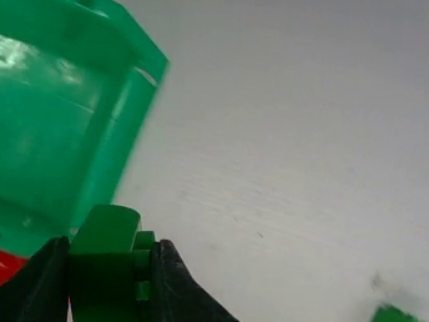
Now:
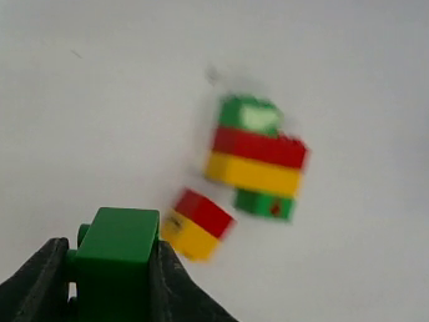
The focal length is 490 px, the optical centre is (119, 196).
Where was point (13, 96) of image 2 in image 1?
[193, 259]
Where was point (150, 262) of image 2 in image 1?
on the gripper
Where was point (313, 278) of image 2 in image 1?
out of view
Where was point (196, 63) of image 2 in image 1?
[364, 266]
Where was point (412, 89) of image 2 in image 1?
out of view
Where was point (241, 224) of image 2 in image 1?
out of view
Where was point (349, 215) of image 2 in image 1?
out of view
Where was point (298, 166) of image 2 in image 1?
out of view
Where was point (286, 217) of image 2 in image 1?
out of view
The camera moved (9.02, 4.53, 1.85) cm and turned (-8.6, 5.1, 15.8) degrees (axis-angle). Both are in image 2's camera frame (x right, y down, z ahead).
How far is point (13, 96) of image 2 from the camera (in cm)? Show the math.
In image 1: (193, 259)
Lens distortion: small
Without the rotation = (193, 259) rotated by (8.6, -5.1, -15.8) degrees = (153, 170)
Disparity in x = 153 - 13 = 140 px
Pixels from centre = 153 - 119 = 34 px
Depth = (focal length * move right - pixels from centre * move ahead) / disparity = (490 * 9.02 - 34 * 1.85) / 140 = (4419.8 - 62.9) / 140 = 4356.9 / 140 = 31.1 cm
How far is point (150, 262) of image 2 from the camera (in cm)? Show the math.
In image 1: it moves with the camera, so can't triangulate
Depth by eye ≈ 12.5 cm
